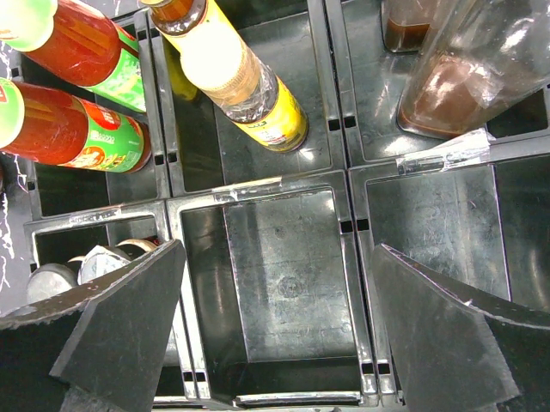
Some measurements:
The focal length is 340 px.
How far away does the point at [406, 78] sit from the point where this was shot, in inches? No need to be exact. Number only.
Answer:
11
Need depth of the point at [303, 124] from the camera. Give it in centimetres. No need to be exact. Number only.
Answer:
26
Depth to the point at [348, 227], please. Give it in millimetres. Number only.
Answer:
202
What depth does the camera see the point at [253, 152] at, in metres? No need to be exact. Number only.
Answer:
0.30
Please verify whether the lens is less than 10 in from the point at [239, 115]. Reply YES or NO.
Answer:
YES
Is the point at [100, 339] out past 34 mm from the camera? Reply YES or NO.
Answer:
YES
